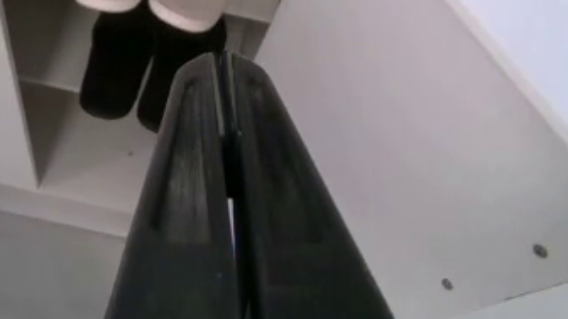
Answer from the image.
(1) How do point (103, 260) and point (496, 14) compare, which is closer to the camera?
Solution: That would be point (496, 14).
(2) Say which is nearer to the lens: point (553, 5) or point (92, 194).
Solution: Should be point (553, 5).
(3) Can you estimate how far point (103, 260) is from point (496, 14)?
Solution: Roughly 78.9 centimetres in a straight line.
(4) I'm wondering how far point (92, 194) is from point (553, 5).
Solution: Somewhere around 76.4 centimetres.
